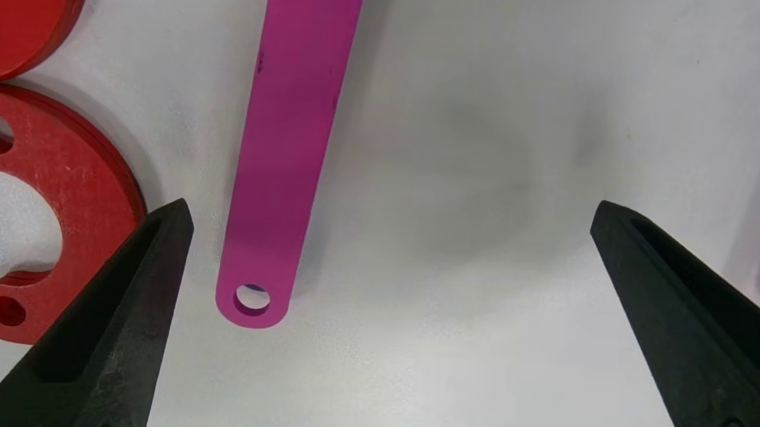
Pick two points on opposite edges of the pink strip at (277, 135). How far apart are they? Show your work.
Actual size ≈ 2.0 cm
Edge pixels: (244, 127), (327, 147)
Apparent size = √((327 - 244)² + (147 - 127)²) = 85 px
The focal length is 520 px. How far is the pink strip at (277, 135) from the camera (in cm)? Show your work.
Distance from the camera = focal length · actual size / apparent size = 520 · 2.0 / 85 = 12.2 cm
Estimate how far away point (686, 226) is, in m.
0.14
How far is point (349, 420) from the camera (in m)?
0.17
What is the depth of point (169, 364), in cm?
15.7
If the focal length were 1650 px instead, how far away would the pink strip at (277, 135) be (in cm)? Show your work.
Distance from the camera = focal length · actual size / apparent size = 1650 · 2.0 / 85 = 38.8 cm
